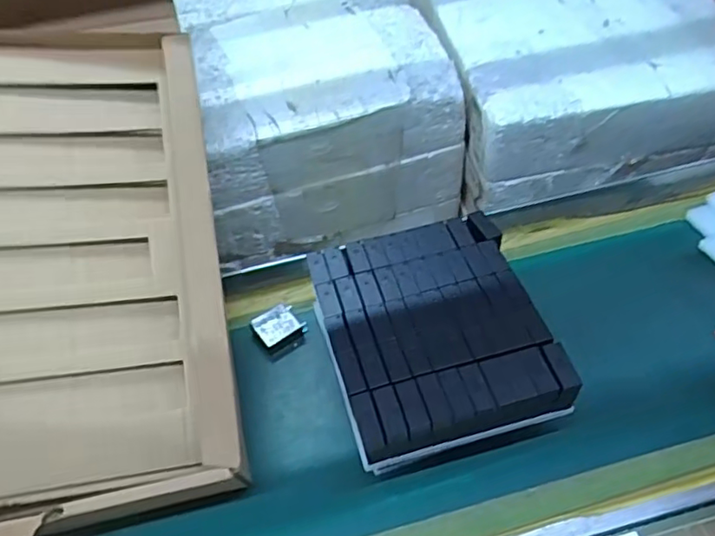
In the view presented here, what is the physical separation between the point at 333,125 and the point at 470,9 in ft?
0.613

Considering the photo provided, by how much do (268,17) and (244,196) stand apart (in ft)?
0.555

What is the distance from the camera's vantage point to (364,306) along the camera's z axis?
0.323 metres

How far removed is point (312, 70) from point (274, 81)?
3.0 cm

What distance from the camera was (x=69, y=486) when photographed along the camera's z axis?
0.302m

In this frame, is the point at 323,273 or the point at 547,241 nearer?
the point at 323,273

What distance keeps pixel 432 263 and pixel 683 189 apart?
0.226 meters

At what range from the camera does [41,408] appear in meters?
0.310

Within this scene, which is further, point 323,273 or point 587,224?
point 587,224

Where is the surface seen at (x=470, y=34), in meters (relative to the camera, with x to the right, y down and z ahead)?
(0.093, -0.192, 0.503)

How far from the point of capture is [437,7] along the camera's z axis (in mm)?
534

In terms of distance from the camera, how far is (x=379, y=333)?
310mm

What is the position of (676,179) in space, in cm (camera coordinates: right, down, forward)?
(23.0, -6.4, 44.1)

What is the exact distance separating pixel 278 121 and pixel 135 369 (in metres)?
0.201

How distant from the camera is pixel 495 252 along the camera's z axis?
343 millimetres

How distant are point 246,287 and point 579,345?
0.745ft

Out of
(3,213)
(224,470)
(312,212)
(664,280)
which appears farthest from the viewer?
(312,212)

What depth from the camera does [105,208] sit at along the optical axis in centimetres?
36.3

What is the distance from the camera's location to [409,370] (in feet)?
0.958

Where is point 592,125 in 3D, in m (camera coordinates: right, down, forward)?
(0.174, -0.106, 0.453)

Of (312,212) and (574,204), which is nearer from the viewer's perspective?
(574,204)

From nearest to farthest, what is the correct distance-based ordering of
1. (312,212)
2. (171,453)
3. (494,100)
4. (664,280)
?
(171,453) < (664,280) < (494,100) < (312,212)

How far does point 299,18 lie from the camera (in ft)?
1.686
